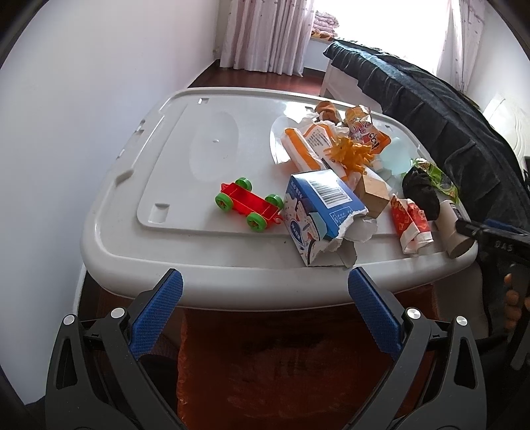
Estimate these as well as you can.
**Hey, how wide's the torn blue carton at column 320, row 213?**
7.2 cm.

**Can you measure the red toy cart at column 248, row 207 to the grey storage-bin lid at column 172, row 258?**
8.9 cm.

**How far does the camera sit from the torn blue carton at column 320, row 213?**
15.4 cm.

